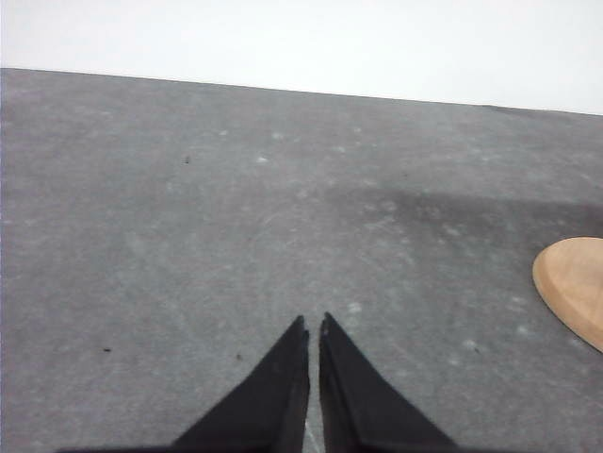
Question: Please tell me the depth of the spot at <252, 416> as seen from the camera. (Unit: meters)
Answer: 0.077 meters.

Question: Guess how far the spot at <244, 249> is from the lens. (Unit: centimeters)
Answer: 33.6 centimeters.

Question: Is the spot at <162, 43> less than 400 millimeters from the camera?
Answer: No.

